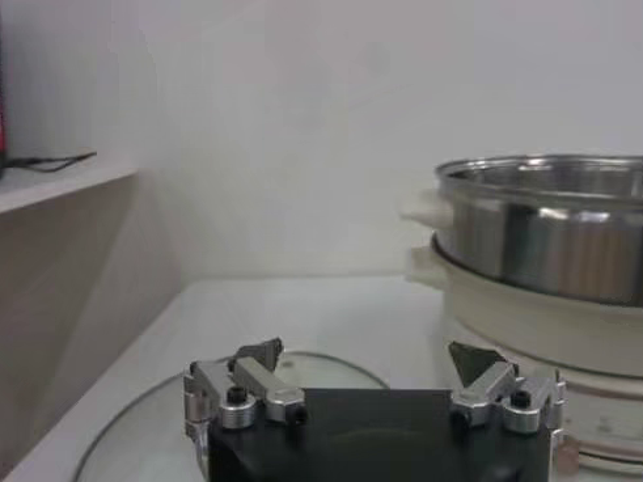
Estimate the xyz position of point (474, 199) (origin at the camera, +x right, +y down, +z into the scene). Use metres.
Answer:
(0.119, -0.032, 0.327)

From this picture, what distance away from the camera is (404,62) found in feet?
2.16

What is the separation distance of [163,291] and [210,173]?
236 mm

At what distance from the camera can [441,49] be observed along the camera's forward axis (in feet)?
2.12

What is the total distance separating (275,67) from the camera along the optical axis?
676mm

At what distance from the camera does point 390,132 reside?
0.69 m

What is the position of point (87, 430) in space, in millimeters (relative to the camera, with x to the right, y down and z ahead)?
(-233, 188, 441)

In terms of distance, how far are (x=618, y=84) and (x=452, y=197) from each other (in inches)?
19.14

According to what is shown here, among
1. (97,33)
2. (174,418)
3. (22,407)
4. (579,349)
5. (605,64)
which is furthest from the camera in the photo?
(22,407)

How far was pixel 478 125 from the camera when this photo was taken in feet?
2.20

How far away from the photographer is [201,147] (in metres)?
0.72

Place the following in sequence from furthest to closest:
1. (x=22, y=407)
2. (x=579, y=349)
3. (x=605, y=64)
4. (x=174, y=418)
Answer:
1. (x=22, y=407)
2. (x=605, y=64)
3. (x=174, y=418)
4. (x=579, y=349)

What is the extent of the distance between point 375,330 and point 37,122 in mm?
640

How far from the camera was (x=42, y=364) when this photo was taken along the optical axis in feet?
2.82

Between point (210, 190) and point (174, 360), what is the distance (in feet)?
0.99

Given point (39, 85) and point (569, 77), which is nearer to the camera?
point (569, 77)

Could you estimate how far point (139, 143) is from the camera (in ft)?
2.38

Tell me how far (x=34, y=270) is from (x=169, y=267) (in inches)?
9.71

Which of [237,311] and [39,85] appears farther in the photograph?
[39,85]

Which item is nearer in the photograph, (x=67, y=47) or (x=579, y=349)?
(x=579, y=349)

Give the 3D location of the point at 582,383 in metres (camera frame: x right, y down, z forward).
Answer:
(0.188, 0.103, 0.297)

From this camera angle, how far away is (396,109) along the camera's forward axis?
0.68 m

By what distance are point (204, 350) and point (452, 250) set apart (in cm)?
35.1
